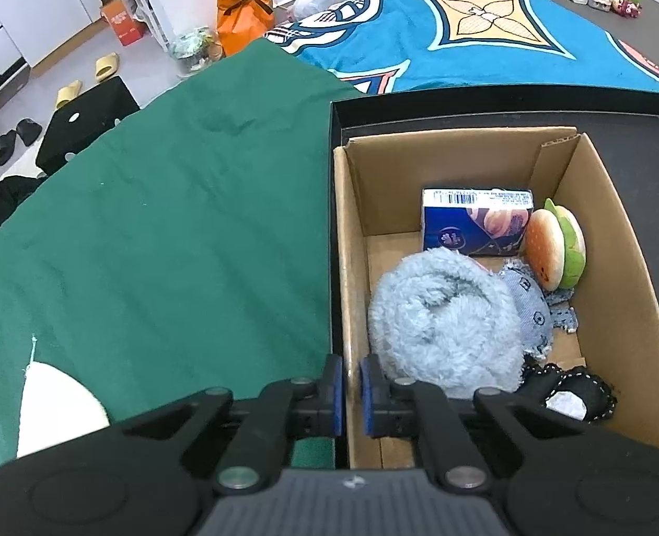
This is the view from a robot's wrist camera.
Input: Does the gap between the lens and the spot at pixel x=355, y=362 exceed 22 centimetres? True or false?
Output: False.
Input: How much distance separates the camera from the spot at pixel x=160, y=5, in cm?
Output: 105.9 centimetres.
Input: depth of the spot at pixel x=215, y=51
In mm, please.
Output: 1143 millimetres.
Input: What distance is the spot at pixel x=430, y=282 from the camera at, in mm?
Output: 197 millimetres.
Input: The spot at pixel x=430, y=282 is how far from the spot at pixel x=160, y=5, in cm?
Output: 143.9 centimetres.
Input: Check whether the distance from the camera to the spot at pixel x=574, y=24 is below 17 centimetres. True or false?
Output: False.
